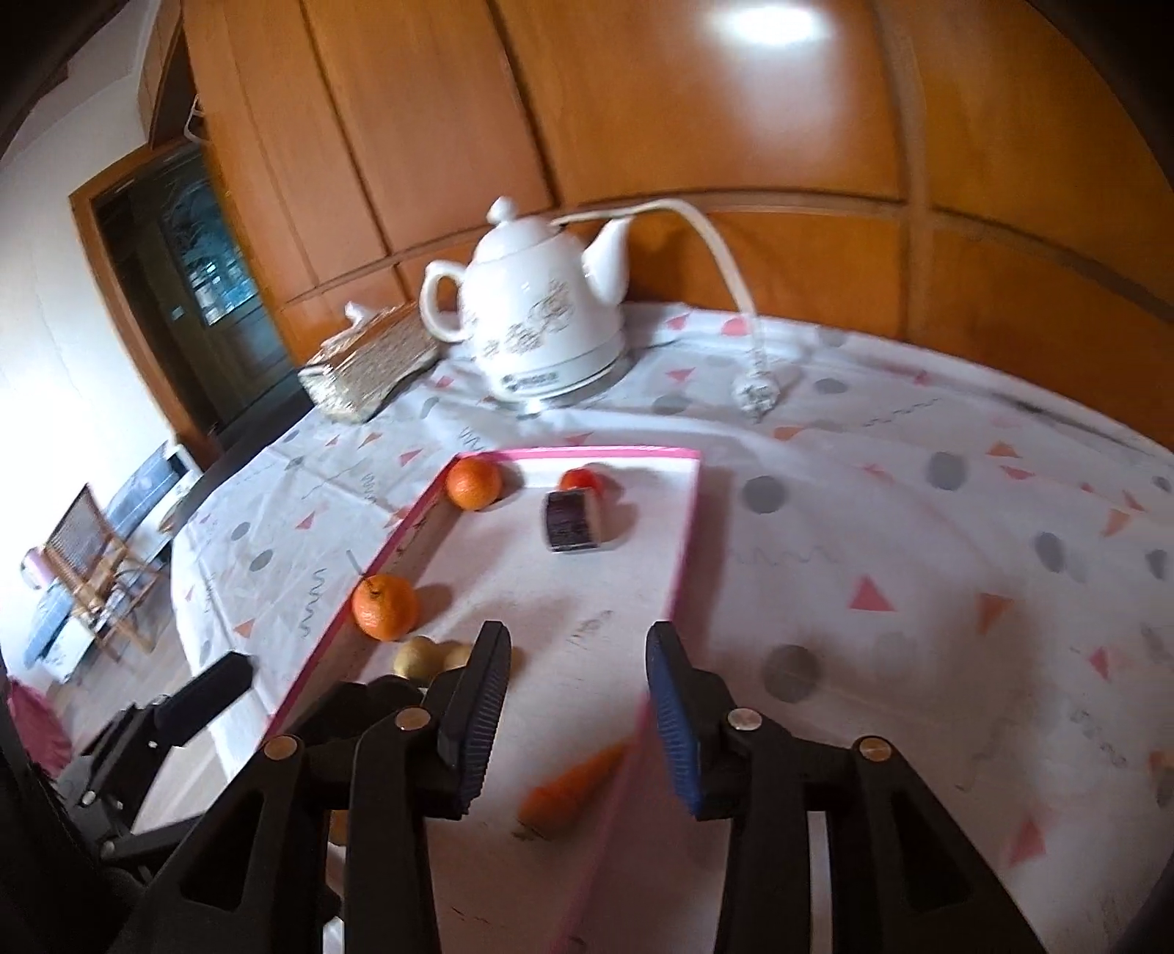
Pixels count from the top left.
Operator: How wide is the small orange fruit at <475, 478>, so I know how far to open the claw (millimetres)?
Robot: It's about 40 millimetres across.
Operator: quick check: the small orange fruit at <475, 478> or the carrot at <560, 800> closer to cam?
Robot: The closer one is the carrot.
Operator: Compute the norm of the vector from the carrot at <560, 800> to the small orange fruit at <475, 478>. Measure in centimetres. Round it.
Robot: About 21 centimetres.
